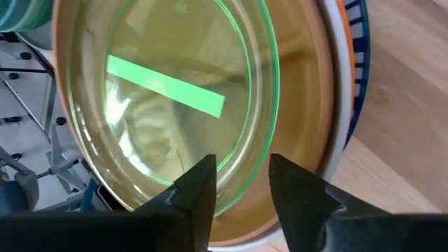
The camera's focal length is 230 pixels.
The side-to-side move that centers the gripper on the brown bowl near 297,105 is 0.9 inches right.
